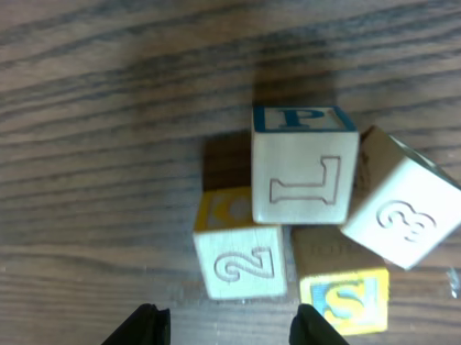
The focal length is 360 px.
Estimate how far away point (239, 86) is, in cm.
12.4
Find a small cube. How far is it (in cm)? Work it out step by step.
Position in the image: (306, 136)
Edges: (253, 165), (354, 165)
Size in the image = 354 - 253 = 101 px
Physical size ≈ 2.9 cm
Depth = focal length * physical size / size in the image = 360 * 2.9 / 101 = 10.3 cm
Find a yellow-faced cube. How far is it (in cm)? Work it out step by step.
Position in the image: (342, 273)
Edges: (300, 285), (387, 275)
Size in the image = sqrt((387 - 300)^2 + (285 - 275)^2) = 88 px
Physical size ≈ 2.9 cm
Depth = focal length * physical size / size in the image = 360 * 2.9 / 88 = 11.9 cm
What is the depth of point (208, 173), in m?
0.14
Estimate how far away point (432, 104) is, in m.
0.12
